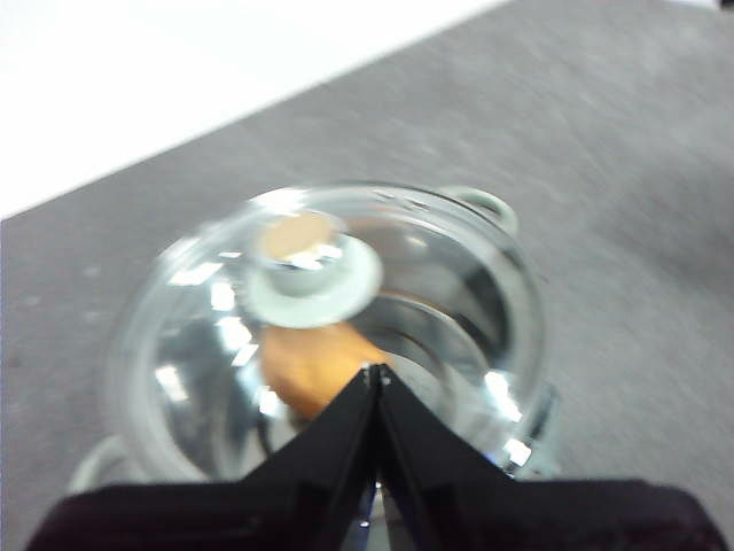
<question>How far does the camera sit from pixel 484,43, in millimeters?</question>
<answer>833 millimeters</answer>
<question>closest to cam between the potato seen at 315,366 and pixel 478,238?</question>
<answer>the potato seen at 315,366</answer>
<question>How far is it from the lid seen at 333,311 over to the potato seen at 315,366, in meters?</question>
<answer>0.035 meters</answer>
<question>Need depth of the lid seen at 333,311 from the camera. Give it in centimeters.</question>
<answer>25.0 centimeters</answer>
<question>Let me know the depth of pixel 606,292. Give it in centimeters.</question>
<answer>44.7 centimeters</answer>
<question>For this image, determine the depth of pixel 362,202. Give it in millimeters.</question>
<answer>360 millimeters</answer>
